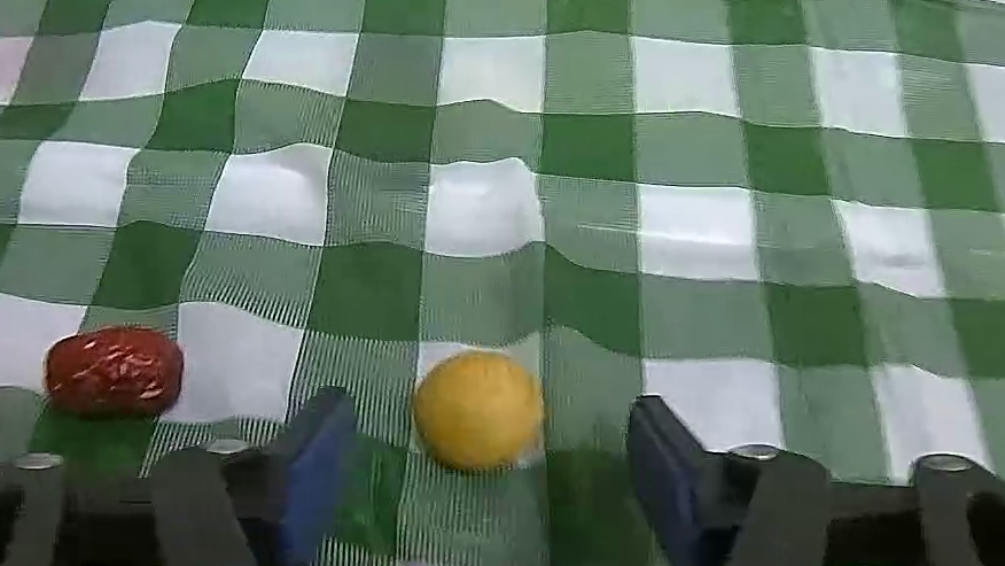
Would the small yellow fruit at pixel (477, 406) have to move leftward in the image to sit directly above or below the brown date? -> Yes.
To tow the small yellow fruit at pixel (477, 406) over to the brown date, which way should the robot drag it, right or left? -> Left.
